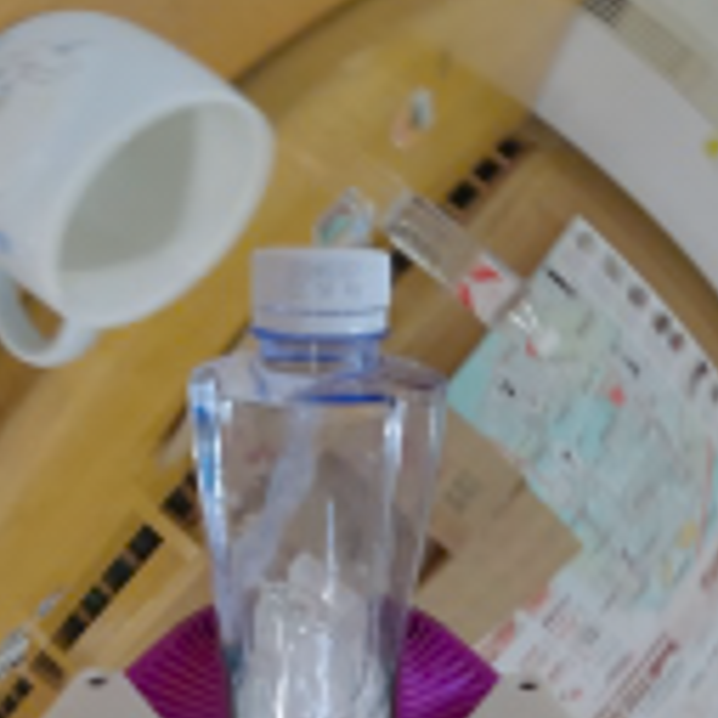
<question>Tell me if pixel x=669, y=381 is farther away than pixel x=308, y=127. (Y/N)</question>
<answer>Y</answer>
<question>From where the camera stands, is pixel x=443, y=31 or pixel x=48, y=121 closer?</question>
<answer>Pixel x=48, y=121</answer>
<question>Let me know the depth of pixel x=455, y=76. No need to be exact.</question>
<answer>37 centimetres</answer>
<question>Determine whether pixel x=104, y=375 is positioned at a distance of less than 20 centimetres from the camera. (Y/N)</question>
<answer>N</answer>
<question>Is pixel x=178, y=87 more than 4 centimetres from where the picture was taken? (Y/N)</question>
<answer>Y</answer>
<question>Find the real distance, not the image one, between pixel x=443, y=31 and pixel x=48, y=121. No need to be exact.</question>
<answer>30 centimetres</answer>
